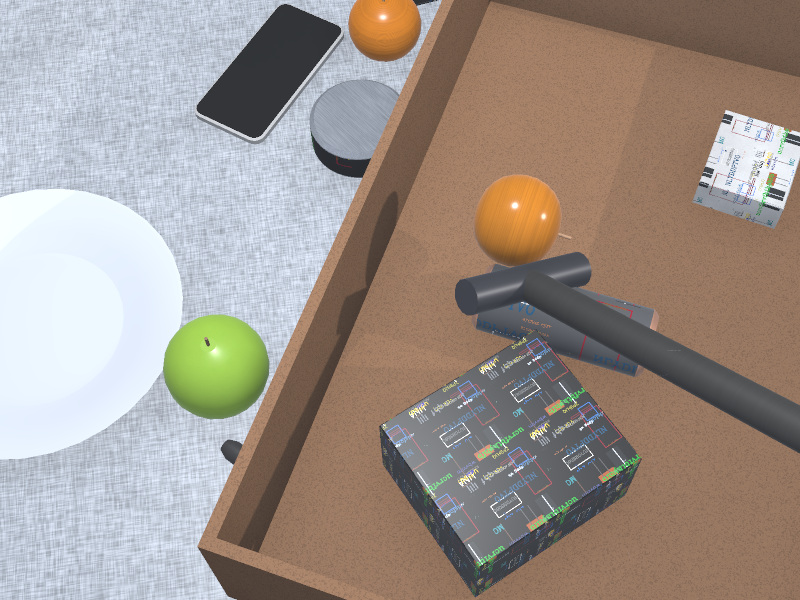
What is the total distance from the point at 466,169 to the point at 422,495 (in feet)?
1.045

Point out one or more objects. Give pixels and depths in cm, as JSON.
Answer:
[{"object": "hammer", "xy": [630, 340], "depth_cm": 73.6}, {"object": "can", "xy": [350, 124], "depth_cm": 94.6}]

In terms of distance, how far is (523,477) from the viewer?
746mm

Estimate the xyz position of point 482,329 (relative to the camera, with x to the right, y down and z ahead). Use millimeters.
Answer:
(63, 23, 860)

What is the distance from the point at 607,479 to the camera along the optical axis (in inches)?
29.31

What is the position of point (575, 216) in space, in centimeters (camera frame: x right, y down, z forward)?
(14.6, -6.9, 93.5)

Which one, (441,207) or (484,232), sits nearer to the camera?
(484,232)

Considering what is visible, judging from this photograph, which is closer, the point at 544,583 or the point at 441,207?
the point at 544,583

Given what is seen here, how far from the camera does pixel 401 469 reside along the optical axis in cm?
77.8

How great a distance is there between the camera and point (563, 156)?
965 millimetres

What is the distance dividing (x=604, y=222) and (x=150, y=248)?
1.223 feet

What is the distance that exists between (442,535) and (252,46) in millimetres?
496

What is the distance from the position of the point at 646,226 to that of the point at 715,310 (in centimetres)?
9.2

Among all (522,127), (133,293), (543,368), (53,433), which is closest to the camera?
(543,368)

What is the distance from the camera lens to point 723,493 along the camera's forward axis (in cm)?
81.6

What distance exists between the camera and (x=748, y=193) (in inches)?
35.65

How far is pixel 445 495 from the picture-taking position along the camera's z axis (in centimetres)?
74.2

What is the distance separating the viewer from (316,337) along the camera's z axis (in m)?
0.785
